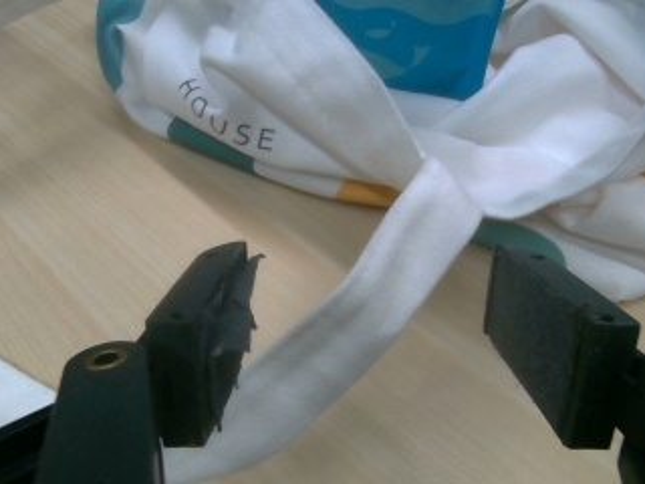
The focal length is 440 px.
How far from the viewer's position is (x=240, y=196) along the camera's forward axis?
21.7cm

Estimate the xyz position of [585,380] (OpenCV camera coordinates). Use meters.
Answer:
(0.042, 0.022, 0.069)

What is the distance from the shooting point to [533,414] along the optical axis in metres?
0.159

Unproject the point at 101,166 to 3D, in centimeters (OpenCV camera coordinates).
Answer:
(-11.4, -3.9, 22.7)

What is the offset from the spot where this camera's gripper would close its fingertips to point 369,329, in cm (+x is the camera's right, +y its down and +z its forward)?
(0.3, 1.8, 1.1)

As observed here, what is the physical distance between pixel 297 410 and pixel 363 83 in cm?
10.9

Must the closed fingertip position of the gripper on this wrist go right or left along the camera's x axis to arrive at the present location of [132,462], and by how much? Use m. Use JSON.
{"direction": "left", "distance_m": 0.031}

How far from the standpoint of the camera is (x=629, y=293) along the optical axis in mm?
184

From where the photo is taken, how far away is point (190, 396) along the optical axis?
0.069 m

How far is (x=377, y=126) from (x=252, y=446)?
11.3 cm

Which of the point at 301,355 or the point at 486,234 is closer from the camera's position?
the point at 301,355

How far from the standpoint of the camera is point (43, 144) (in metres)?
0.236

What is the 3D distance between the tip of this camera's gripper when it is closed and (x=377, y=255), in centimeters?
1.3

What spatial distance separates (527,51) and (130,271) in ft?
0.663

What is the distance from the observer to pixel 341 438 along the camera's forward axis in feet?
0.501

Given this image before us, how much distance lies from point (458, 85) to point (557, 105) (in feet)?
0.146

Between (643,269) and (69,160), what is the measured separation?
0.916 feet

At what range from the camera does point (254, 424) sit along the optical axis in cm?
12.0

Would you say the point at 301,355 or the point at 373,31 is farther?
the point at 373,31

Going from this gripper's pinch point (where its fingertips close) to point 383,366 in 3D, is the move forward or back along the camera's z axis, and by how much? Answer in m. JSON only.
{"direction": "forward", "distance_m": 0.056}

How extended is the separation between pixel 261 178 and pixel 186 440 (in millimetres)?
167

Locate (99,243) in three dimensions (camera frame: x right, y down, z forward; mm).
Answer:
(-101, 0, 199)

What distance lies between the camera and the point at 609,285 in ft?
0.601

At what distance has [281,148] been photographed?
19.2 centimetres

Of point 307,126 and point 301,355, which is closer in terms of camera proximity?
point 301,355
